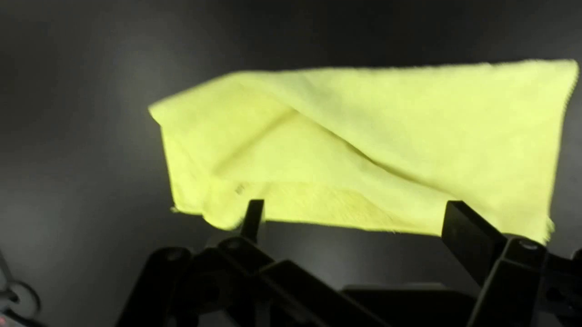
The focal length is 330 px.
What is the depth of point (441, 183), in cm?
30.4
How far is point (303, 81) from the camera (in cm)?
29.9
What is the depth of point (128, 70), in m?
0.354
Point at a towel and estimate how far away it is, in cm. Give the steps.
Position in the image: (408, 122)
Endpoints: (164, 152), (559, 152)
Apparent size = 559 - 164 = 395 px
Physical size ~ 36.9 cm
Depth = focal length * physical size / apparent size = 330 * 36.9 / 395 = 30.8 cm
